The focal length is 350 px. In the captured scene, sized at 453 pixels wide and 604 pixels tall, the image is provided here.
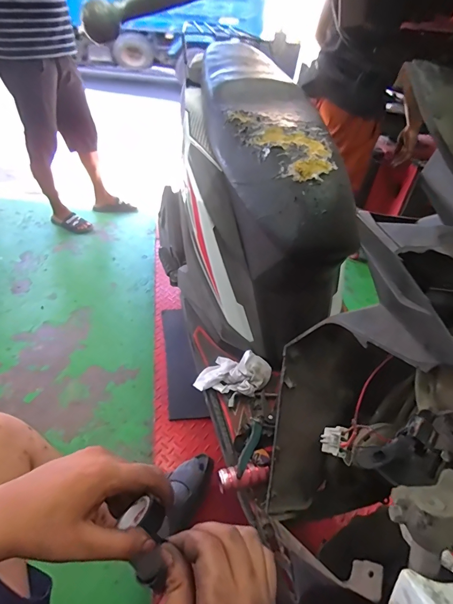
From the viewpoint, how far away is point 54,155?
78.74 inches

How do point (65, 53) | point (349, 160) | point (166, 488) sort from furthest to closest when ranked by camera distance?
point (65, 53) → point (349, 160) → point (166, 488)

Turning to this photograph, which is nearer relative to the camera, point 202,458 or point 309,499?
point 309,499

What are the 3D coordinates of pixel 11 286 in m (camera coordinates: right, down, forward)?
(-0.955, -0.070, 1.576)

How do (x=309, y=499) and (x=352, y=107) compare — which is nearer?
(x=309, y=499)

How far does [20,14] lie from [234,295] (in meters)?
1.735

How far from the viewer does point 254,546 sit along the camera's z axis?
0.928ft

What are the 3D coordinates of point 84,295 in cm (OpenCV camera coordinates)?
(-67.0, -3.2, 167.2)

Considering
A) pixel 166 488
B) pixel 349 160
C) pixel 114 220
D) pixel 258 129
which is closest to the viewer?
pixel 166 488

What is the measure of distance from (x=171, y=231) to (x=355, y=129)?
0.892 meters

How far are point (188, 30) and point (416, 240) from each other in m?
1.119

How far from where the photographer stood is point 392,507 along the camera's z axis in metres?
0.361

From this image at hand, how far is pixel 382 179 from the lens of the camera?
1.885m

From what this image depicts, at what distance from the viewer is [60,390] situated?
122.6cm

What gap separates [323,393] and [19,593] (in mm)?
448

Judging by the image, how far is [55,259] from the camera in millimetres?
1835

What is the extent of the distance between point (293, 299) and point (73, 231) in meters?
1.867

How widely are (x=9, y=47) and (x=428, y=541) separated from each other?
85.50 inches

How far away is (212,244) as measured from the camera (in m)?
0.765

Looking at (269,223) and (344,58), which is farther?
(344,58)

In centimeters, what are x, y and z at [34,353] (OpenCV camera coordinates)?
(-72.6, 19.3, 134.1)

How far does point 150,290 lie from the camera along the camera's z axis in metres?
1.752

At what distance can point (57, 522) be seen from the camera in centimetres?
27.8
